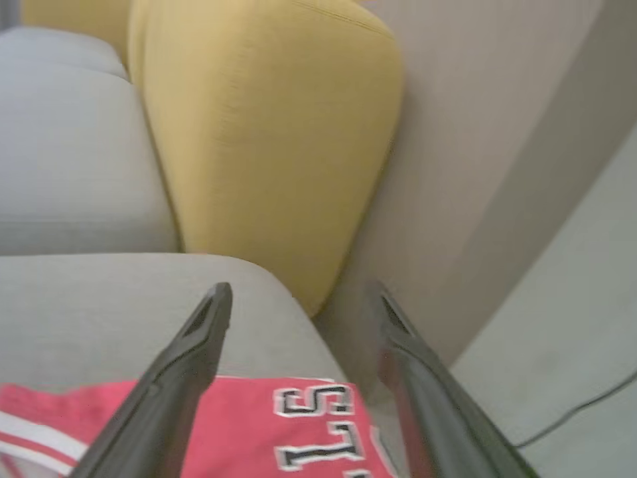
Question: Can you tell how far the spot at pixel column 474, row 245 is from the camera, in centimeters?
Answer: 45.7 centimetres

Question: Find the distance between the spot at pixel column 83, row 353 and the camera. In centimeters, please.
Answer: 23.4 centimetres

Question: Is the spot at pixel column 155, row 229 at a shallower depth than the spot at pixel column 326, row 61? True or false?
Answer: False

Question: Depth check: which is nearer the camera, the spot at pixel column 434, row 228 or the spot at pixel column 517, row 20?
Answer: The spot at pixel column 517, row 20

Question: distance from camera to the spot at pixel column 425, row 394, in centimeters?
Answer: 6.7 centimetres

